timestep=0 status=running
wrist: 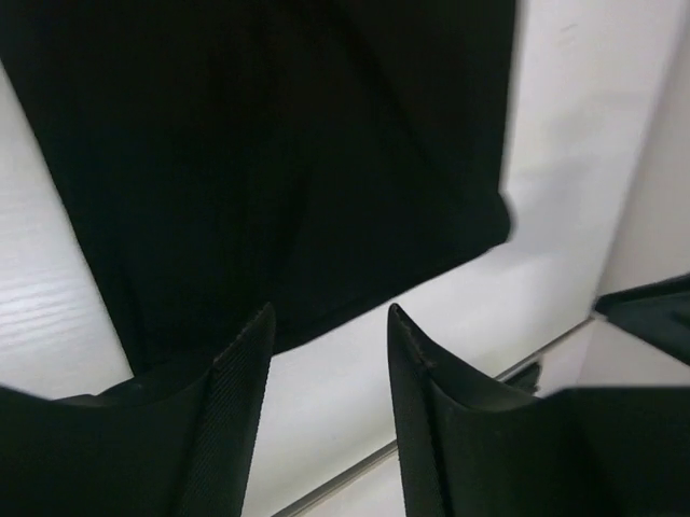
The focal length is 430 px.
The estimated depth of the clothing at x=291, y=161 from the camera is 24.9 cm.
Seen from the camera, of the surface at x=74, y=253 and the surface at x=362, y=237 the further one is the surface at x=362, y=237.
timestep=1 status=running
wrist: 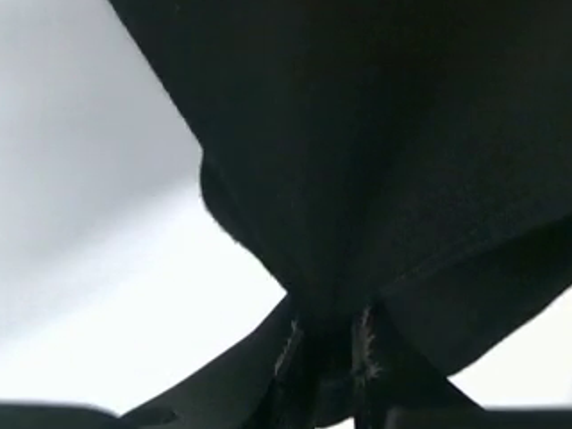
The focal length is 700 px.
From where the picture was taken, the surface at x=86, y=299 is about 38.2 cm away.
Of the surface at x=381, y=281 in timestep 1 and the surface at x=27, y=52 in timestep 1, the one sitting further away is the surface at x=27, y=52 in timestep 1.
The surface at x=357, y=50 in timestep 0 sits 25.0 cm from the camera.
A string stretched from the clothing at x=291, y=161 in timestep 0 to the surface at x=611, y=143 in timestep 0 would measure 48.1 cm.
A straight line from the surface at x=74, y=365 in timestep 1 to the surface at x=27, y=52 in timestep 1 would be 16.1 cm long.
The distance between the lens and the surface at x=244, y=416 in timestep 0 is 10.5 cm.
